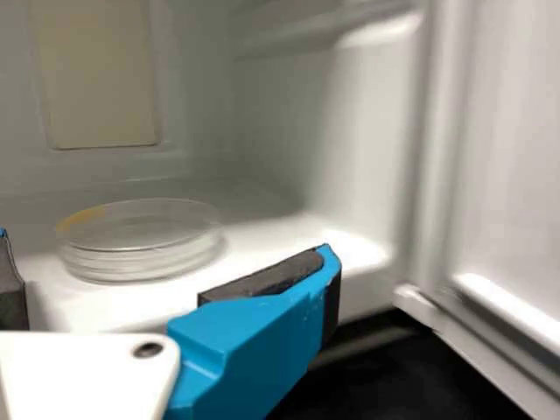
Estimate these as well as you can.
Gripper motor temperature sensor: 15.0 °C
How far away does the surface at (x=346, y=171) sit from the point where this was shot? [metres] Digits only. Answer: 0.271
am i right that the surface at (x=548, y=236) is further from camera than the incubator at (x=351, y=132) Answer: No
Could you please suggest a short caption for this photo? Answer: Gripper near clear round dishes
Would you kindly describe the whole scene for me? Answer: A blue, white and black gripper is in the foreground, in front of an open white compartment. Inside, clear round dishes with a yellowish mark near the rim sit on a white surface. A pale beige panel is on the back wall, and what looks like an open white door is on the right.
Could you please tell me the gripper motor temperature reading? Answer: The gripper motor temperature reading is 15.0 °C.
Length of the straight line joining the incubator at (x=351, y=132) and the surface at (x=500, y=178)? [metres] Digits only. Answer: 0.105
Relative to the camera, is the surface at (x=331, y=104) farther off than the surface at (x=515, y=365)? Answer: Yes
